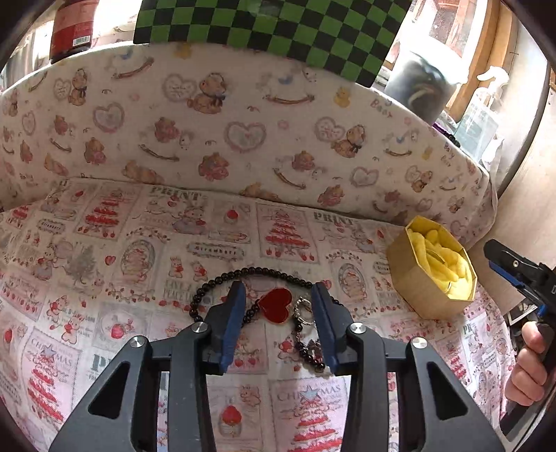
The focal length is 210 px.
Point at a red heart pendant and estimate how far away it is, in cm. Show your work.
Position in the image: (273, 305)
Endpoints: (271, 321), (278, 287)
Apparent span = sqrt((278 - 271)^2 + (321 - 287)^2) = 35 px
True span: about 2.4 cm
Depth = focal length * true span / apparent span = 210 * 2.4 / 35 = 14.4 cm
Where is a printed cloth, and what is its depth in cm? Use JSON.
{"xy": [103, 263], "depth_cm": 12.0}
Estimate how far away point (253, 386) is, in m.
0.101
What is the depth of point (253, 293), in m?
0.146
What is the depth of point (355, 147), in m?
0.186
